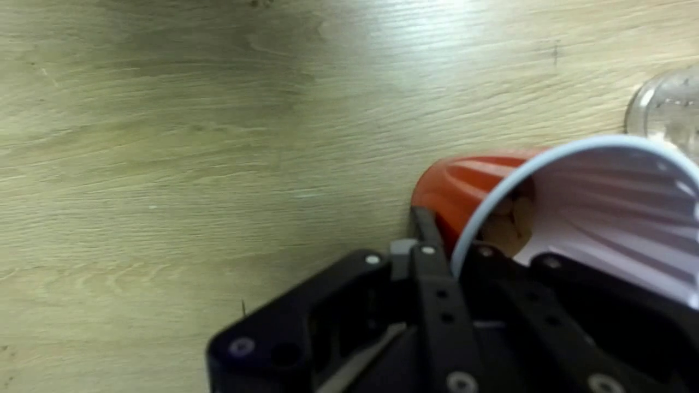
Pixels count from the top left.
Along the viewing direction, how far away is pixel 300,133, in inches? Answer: About 11.2 inches from the camera.
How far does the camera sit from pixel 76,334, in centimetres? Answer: 33.6 centimetres or so.
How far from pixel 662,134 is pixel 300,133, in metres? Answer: Approximately 0.222 metres.
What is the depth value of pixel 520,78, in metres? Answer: Close to 0.265 metres.
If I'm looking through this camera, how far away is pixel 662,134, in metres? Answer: 0.230 metres.
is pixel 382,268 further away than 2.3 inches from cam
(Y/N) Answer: Y
